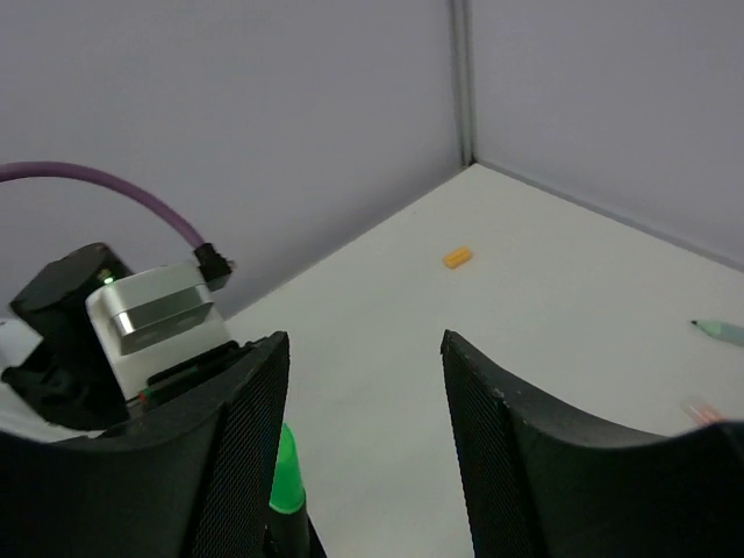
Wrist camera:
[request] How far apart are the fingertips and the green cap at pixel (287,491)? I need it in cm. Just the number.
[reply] 11.2
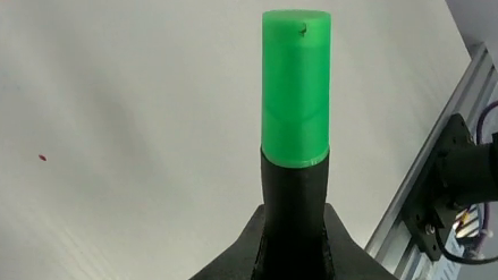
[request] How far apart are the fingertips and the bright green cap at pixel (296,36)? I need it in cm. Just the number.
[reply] 7.4
